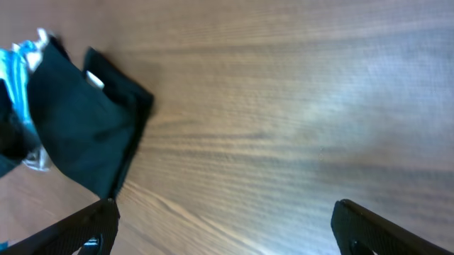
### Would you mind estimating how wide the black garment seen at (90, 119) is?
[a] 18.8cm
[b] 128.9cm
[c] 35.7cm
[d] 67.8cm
a

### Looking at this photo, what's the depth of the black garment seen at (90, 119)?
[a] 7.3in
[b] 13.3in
b

